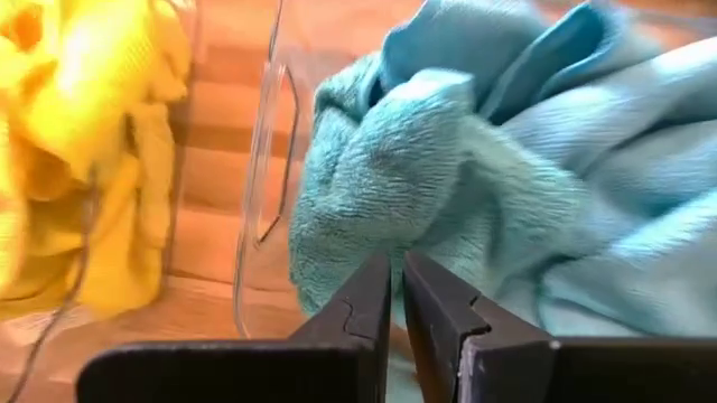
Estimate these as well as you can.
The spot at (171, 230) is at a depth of 0.247 m.
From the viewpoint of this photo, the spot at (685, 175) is 0.142 m away.
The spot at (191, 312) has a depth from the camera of 0.249 m.
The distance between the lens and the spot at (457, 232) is 0.144 m.
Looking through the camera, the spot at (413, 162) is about 0.128 m away.
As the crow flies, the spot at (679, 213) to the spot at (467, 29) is 0.113 m.
